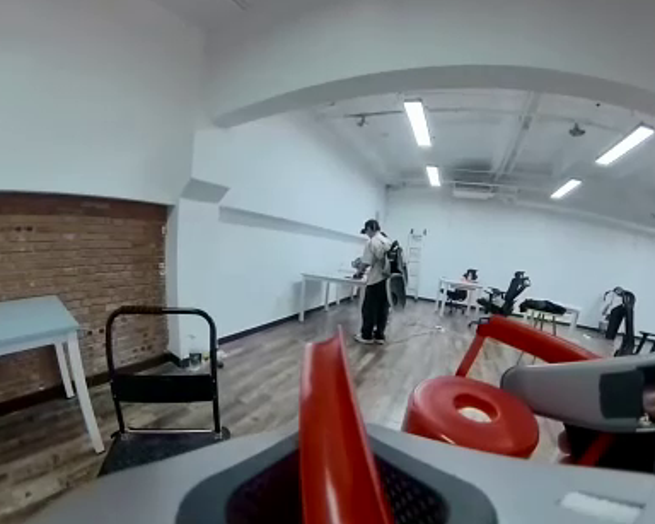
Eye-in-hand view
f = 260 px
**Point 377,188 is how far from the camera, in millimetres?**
6281 millimetres

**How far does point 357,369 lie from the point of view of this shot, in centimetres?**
231.6 centimetres

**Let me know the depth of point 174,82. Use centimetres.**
166.5 centimetres

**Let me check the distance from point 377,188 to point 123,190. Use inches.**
221.4 inches

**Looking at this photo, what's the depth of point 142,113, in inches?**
59.0 inches

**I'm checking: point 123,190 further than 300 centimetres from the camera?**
no

